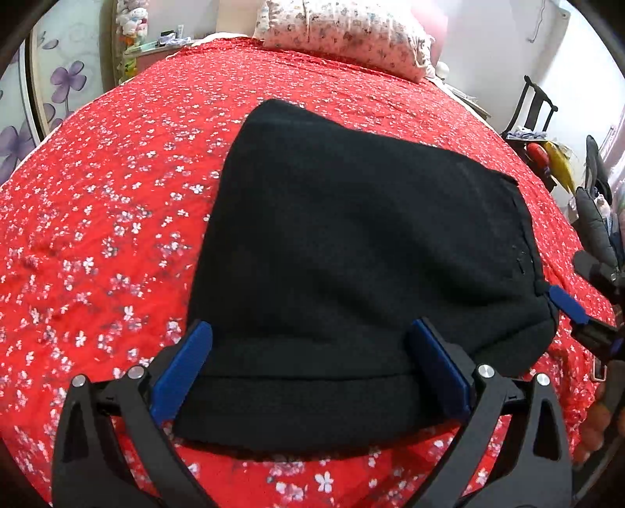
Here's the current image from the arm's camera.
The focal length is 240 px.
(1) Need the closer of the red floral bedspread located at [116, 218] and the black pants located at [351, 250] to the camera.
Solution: The black pants.
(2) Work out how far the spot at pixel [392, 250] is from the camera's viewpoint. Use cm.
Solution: Approximately 12.6 cm.
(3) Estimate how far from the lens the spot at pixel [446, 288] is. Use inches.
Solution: Approximately 4.8 in.
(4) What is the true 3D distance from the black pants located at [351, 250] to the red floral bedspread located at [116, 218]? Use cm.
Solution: Approximately 18.3 cm.
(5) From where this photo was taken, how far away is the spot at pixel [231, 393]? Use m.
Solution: Approximately 0.085 m.
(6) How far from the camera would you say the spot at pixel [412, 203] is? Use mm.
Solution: Approximately 140 mm.
